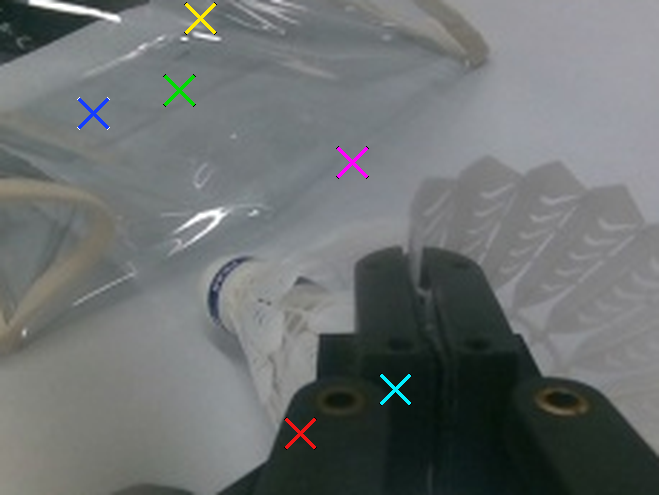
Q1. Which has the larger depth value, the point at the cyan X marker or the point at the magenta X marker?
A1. The point at the magenta X marker

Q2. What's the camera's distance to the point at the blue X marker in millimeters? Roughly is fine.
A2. ~362 millimeters

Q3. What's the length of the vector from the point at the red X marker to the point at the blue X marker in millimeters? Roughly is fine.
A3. ~336 millimeters

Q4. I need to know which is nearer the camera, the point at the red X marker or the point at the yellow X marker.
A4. The point at the red X marker

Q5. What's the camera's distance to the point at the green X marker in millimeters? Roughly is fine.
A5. ~353 millimeters

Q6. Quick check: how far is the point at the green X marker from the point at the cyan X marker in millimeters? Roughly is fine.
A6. ~306 millimeters

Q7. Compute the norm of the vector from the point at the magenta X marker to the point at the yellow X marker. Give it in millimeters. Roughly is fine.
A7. ~213 millimeters

